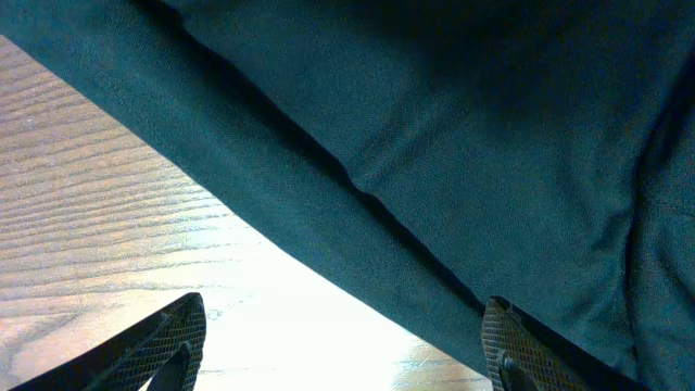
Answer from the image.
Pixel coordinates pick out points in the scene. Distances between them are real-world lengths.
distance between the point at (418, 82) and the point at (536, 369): 95 mm.
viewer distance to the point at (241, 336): 193 mm.
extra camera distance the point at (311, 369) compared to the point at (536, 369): 126 mm.
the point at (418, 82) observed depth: 127 mm.
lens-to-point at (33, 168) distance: 154 mm.
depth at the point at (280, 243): 160 mm.
